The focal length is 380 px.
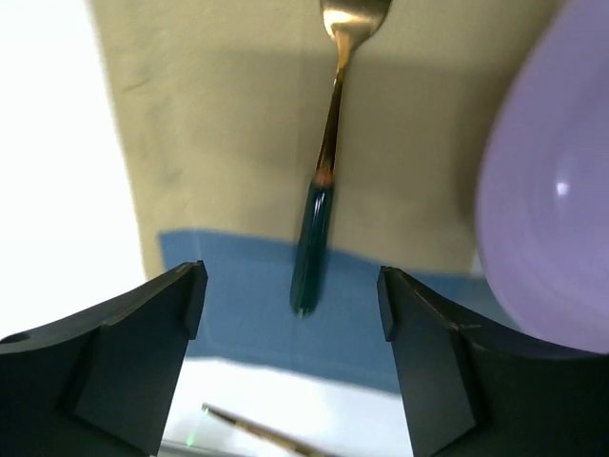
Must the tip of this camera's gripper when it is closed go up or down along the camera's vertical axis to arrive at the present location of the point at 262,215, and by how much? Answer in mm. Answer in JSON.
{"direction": "up", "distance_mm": 24}

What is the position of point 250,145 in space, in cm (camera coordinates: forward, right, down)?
(15.8, -2.3, -3.7)

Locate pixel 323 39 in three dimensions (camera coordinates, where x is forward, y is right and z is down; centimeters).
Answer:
(12.9, 0.6, -6.7)

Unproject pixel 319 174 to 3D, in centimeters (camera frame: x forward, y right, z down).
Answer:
(15.8, 0.6, -2.4)

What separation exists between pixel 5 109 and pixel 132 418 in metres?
0.162

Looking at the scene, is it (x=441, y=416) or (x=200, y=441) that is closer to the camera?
(x=441, y=416)

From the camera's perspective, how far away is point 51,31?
0.147m

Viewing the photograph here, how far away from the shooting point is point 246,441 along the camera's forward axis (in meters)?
0.327

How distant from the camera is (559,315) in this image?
164 mm

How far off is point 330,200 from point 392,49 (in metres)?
0.064

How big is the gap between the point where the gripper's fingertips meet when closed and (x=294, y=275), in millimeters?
47

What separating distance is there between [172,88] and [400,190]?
10.2 cm

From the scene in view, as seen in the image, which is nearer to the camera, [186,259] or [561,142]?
[561,142]

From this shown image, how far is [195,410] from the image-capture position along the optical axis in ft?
1.022

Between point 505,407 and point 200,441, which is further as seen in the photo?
point 200,441

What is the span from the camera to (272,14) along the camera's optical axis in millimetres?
127

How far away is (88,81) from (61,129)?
0.106 ft

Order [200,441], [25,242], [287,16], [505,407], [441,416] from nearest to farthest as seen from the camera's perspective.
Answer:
[505,407] < [441,416] < [287,16] < [25,242] < [200,441]

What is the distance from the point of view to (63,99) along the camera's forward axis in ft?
0.539

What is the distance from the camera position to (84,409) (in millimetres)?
75

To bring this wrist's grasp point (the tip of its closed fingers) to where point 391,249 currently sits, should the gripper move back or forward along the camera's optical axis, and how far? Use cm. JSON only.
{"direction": "forward", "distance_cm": 2.6}

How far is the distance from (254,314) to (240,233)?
59 mm

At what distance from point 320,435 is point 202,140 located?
250 mm

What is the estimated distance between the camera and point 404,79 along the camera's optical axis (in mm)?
132

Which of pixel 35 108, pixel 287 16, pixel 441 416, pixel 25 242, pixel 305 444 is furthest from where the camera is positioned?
pixel 305 444

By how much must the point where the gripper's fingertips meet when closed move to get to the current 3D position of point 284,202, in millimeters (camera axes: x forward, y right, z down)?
(23, -3, -30)

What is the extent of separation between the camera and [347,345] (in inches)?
8.73
